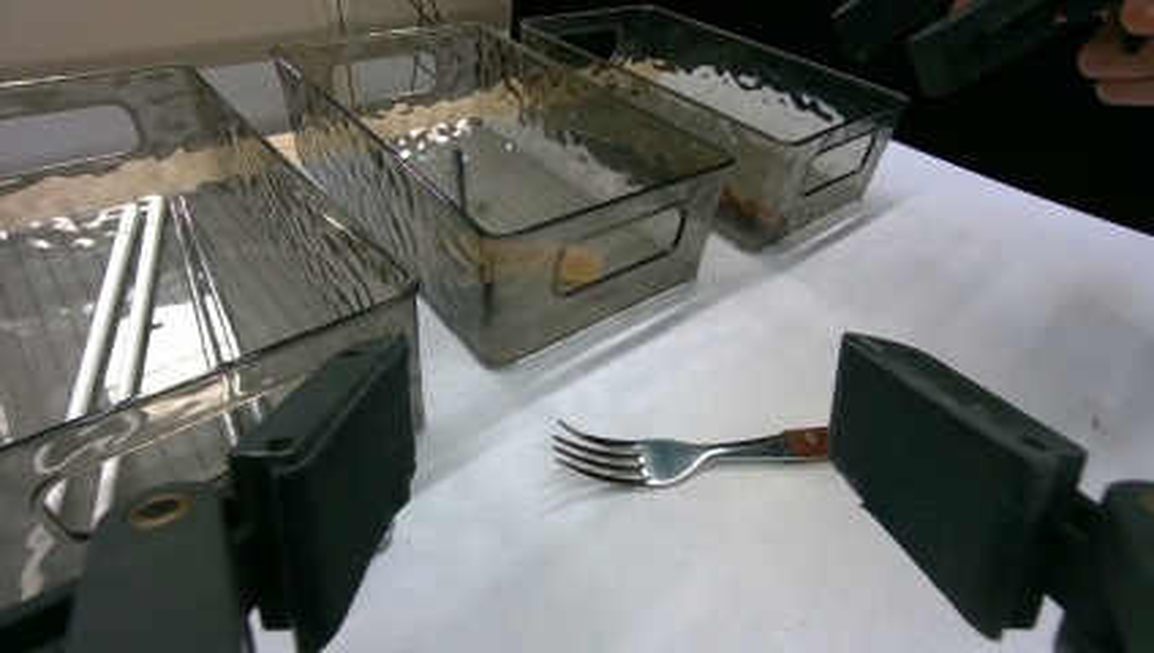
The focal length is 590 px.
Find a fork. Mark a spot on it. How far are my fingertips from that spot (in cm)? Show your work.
Where the fingertips would meet: at (626, 366), depth ≈ 11.4 cm
Fork: at (635, 463), depth ≈ 25.0 cm
Forward = object depth - fingertip depth = 25.0 - 11.4 = 13.6 cm
Right of the fingertips ≈ 1.5 cm
Down from the fingertips ≈ 5.0 cm
Straight-line distance = √(forward² + right² + down²) = √(13.6² + 1.5² + 5.0²) = 14.6 cm
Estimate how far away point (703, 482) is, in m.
0.246
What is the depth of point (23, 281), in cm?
29.4
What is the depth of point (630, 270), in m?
0.304
